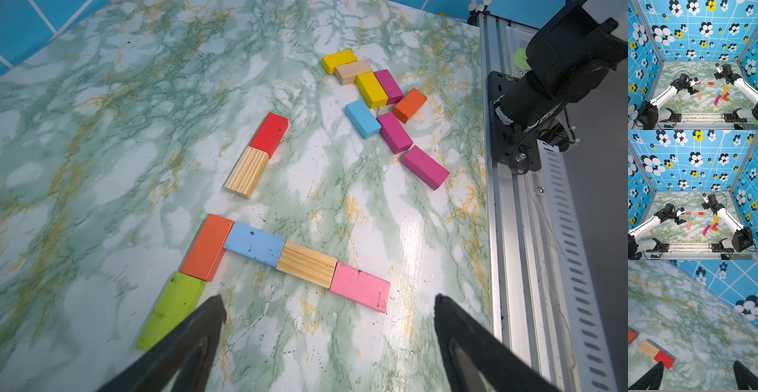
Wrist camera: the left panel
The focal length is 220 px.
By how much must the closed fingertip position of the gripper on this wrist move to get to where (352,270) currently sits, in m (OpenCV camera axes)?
(0.031, 0.036, 0.139)

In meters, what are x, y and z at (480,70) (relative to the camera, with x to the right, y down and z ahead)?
(0.309, -0.209, 0.435)

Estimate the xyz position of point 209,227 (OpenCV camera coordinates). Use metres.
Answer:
(-0.125, 0.044, 0.238)

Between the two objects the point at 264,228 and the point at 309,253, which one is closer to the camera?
the point at 309,253

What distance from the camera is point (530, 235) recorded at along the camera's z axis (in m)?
0.291

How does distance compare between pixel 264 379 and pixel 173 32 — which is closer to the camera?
pixel 264 379

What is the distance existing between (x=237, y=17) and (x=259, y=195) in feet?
1.179

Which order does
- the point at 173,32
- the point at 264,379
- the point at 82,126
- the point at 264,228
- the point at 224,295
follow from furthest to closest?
the point at 173,32 → the point at 82,126 → the point at 264,228 → the point at 224,295 → the point at 264,379

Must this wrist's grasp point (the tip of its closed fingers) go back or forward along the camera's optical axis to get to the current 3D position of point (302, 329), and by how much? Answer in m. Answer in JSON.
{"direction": "forward", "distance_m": 0.124}

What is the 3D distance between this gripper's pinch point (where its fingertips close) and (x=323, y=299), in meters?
0.152

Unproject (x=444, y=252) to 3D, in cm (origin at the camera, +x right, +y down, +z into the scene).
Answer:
(14.7, 7.9, 26.9)

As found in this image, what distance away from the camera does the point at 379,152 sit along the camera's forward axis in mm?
323

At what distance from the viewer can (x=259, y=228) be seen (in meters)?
0.258

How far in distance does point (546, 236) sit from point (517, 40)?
0.446 m

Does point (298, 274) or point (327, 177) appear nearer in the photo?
point (298, 274)

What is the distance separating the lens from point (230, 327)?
0.214 m

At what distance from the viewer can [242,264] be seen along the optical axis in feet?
0.786

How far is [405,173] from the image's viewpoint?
0.312 m

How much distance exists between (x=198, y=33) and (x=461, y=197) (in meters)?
0.504

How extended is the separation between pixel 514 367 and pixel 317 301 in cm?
19.4

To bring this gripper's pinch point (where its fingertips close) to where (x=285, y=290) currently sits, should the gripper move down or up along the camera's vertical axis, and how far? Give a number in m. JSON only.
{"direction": "down", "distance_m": 0.056}

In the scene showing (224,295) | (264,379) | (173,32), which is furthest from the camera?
(173,32)

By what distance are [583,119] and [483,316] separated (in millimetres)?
414

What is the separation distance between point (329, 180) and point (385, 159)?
88 millimetres

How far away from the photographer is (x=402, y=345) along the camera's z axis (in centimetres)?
22.3

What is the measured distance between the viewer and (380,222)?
0.908ft

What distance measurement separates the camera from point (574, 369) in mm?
228
